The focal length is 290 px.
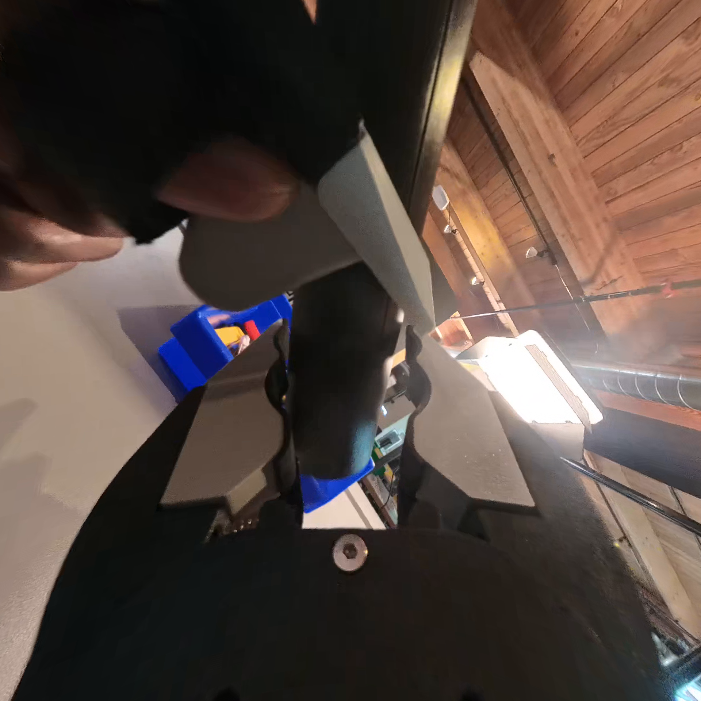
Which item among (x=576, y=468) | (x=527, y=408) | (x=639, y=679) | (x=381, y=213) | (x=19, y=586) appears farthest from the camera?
(x=576, y=468)

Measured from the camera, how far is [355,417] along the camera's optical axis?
0.391ft

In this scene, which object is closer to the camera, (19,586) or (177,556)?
(177,556)

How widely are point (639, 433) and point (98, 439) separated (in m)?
3.238

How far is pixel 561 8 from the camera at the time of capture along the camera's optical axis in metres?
1.936

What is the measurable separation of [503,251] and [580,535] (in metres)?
4.139

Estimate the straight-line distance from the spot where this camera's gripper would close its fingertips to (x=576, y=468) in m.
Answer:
5.053

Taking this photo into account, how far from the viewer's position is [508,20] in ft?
7.196

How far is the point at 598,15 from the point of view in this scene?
1.804 meters

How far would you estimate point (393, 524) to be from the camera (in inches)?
73.68

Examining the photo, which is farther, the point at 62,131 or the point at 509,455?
the point at 509,455

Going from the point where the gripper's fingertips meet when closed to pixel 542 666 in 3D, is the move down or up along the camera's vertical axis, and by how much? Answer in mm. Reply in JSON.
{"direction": "down", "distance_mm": 57}

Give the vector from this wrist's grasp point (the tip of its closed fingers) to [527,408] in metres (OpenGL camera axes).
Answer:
(0.440, -0.159, -0.576)

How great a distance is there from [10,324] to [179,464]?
0.150 metres

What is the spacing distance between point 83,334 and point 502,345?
2.300ft

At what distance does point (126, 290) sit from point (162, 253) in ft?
0.514

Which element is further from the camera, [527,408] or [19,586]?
[527,408]

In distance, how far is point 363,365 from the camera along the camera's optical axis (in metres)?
0.110

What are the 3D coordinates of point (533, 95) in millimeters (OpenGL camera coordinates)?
(1397, 1939, -2240)

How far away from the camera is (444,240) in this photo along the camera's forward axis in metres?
4.723

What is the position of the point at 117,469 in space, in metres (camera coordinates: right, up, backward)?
(-0.120, -0.061, -0.151)

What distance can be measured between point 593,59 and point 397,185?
10.085ft

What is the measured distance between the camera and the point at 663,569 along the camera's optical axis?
393.0cm

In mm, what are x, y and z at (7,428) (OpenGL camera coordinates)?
(-136, -31, -117)

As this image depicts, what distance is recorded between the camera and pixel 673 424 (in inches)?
85.76

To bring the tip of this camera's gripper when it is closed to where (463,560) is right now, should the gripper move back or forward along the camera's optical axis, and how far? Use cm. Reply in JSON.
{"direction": "back", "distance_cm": 10.3}

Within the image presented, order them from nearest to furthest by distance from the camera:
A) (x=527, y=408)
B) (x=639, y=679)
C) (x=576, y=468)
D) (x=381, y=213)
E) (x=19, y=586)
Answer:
(x=639, y=679) < (x=381, y=213) < (x=19, y=586) < (x=527, y=408) < (x=576, y=468)
